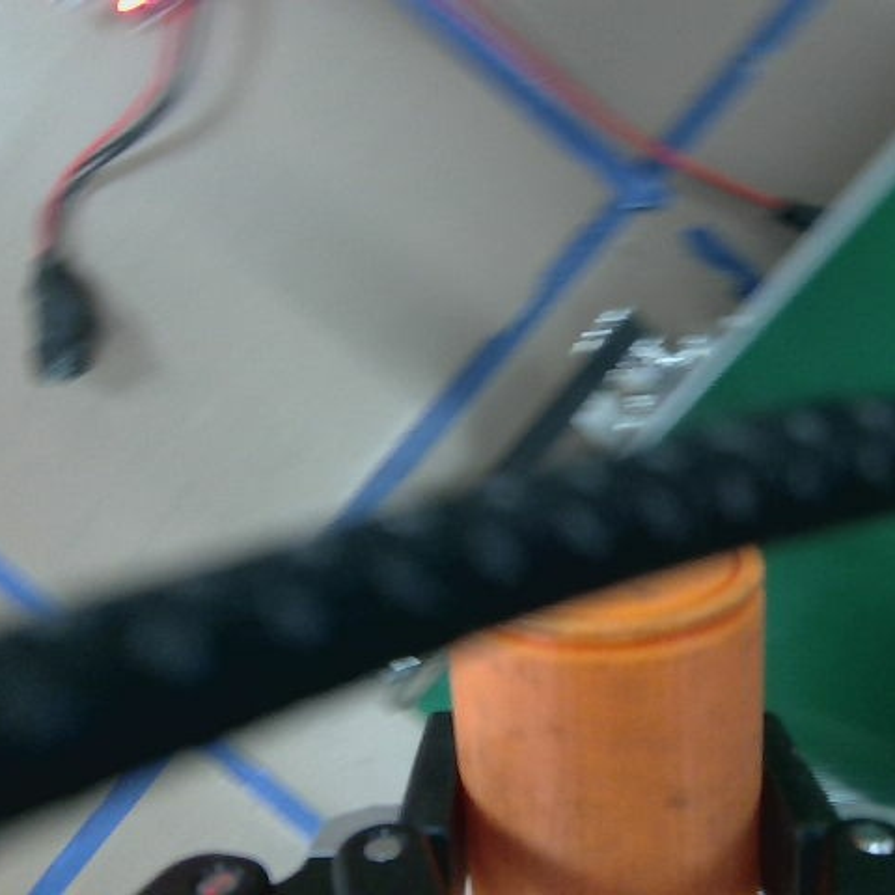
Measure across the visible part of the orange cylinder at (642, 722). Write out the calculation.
Actual span ≈ 4.2 cm
Opposite edges: (455, 722), (761, 722)
Span in the image = 761 - 455 = 306 px
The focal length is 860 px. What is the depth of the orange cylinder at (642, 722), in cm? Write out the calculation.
Distance = focal length × actual span / span in the image = 860 × 4.2 / 306 = 11.8 cm
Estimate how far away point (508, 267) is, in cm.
28.5
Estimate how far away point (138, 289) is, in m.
0.291
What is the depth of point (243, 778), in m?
0.313
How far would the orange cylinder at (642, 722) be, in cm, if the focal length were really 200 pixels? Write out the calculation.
Distance = focal length × actual span / span in the image = 200 × 4.2 / 306 = 2.7 cm
